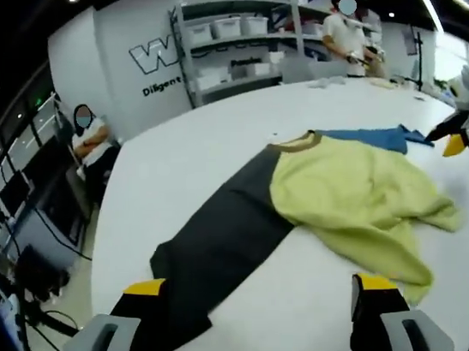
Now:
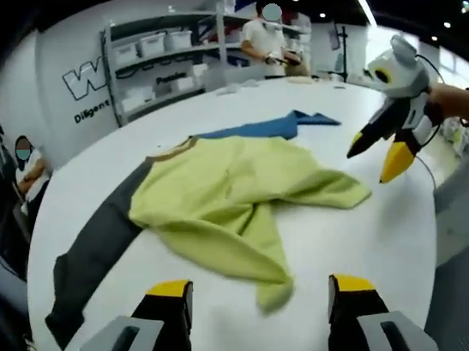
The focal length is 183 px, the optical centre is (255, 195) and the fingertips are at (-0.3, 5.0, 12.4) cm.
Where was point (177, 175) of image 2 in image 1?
[316, 173]
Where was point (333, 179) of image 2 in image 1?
[446, 205]
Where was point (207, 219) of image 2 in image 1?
[379, 228]
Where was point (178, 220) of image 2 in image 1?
[358, 226]
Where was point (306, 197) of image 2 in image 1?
[430, 217]
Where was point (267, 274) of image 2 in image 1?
[417, 278]
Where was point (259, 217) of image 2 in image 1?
[405, 230]
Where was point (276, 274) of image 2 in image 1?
[423, 279]
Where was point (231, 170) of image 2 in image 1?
[374, 180]
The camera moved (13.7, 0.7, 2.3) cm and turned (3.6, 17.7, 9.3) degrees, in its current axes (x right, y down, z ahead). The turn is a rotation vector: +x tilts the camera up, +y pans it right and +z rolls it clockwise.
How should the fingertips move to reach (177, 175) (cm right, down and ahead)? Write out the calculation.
Same point in image 1: (316, 173)
Lens distortion: too large to triangulate
Depth ≈ 29.3 cm
Right of the camera ≈ -13.4 cm
Down from the camera ≈ -3.6 cm
Offset = (right, down, depth) - fingertips = (-13.4, -3.6, 29.3) - (-0.3, 5.0, 12.4) = (-13.1, -8.6, 16.9) cm
Would closing now pinch that exact spot? no
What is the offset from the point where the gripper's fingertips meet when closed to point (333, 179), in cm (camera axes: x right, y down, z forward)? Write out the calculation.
Same point in image 1: (446, 205)
Lens distortion: too large to triangulate
Depth ≈ 22.4 cm
Right of the camera ≈ 10.2 cm
Down from the camera ≈ -2.1 cm
Offset = (right, down, depth) - fingertips = (10.2, -2.1, 22.4) - (-0.3, 5.0, 12.4) = (10.5, -7.1, 10.0) cm
Would closing now pinch that exact spot? no
